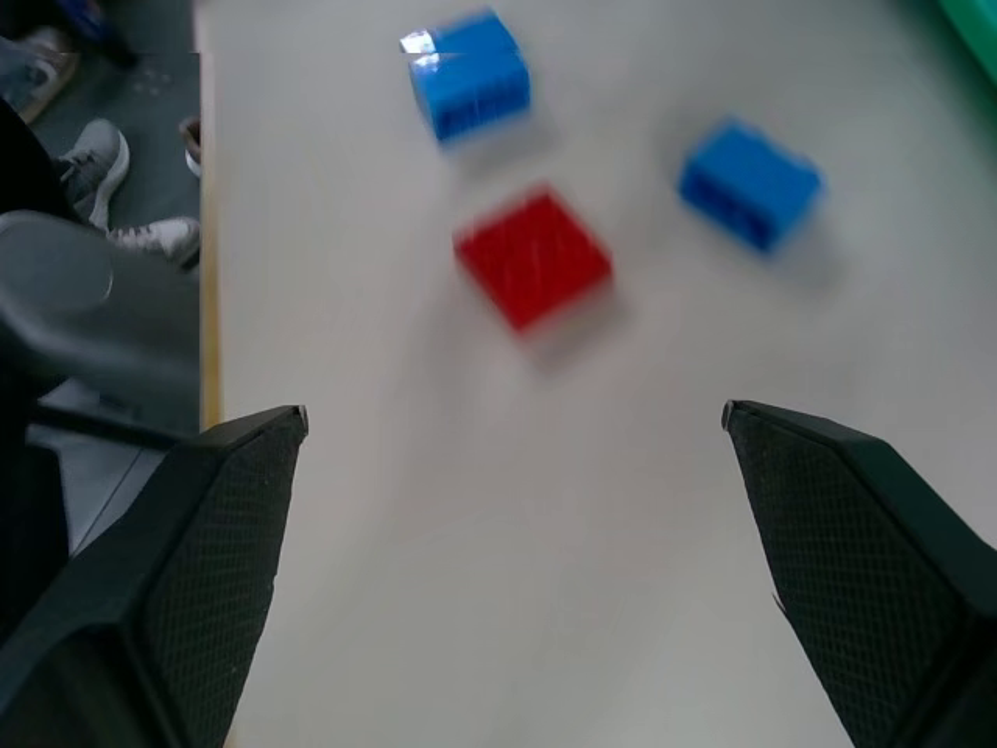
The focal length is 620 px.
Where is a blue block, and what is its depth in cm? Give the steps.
Position in the image: (756, 187)
Edges: (698, 149), (801, 218)
Apparent size = √((801 - 698)² + (218 - 149)²) = 124 px
Real size ≈ 3.4 cm
Depth = focal length × real size / apparent size = 620 × 3.4 / 124 = 17.0 cm
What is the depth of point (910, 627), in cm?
6.2
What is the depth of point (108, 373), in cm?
35.9
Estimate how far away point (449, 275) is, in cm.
18.8
